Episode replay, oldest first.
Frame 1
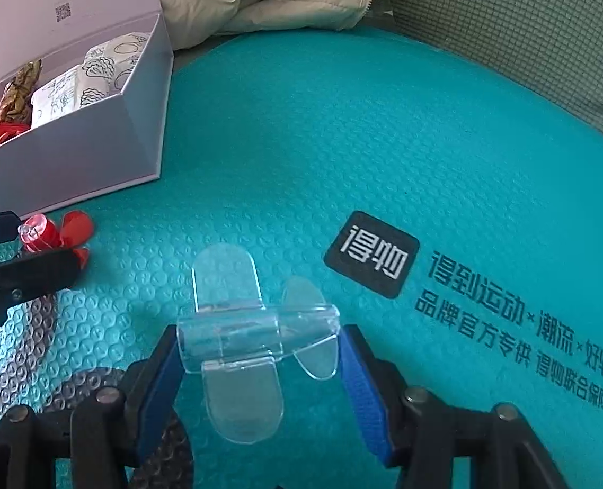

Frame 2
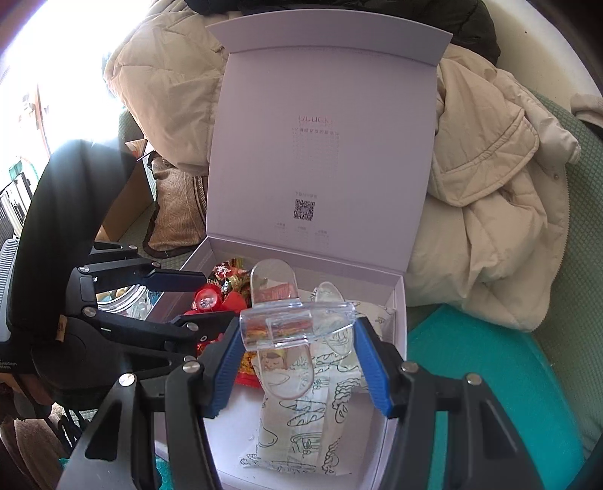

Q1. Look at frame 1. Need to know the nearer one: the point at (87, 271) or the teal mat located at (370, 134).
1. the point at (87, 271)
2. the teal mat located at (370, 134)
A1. 1

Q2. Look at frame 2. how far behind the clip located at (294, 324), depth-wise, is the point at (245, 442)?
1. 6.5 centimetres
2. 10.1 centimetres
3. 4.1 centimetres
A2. 3

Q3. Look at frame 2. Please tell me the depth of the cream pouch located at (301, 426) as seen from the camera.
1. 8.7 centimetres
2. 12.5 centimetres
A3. 2

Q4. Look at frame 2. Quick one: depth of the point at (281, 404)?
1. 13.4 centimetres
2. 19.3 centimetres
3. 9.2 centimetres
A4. 1

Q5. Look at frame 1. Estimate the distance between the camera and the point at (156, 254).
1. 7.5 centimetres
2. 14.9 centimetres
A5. 2

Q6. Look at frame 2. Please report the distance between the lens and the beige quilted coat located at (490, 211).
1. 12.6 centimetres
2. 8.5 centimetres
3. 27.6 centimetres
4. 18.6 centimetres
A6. 4

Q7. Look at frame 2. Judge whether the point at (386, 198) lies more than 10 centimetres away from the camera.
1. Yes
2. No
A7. 1

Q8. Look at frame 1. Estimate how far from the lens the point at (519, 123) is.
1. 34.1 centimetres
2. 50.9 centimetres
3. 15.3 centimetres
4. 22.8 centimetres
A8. 4

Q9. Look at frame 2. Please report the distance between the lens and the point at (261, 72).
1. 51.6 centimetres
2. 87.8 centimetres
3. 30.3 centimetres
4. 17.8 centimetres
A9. 4

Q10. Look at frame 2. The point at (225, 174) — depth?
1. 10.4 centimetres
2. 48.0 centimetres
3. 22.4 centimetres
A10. 3

